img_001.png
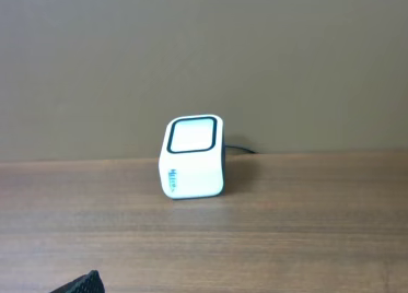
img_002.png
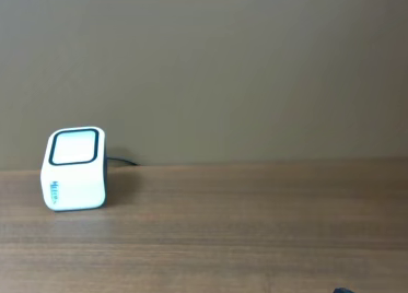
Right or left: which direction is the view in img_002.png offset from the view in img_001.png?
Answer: right
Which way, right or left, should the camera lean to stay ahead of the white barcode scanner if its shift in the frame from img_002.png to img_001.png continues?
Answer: right
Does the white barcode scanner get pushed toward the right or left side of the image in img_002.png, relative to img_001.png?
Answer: left
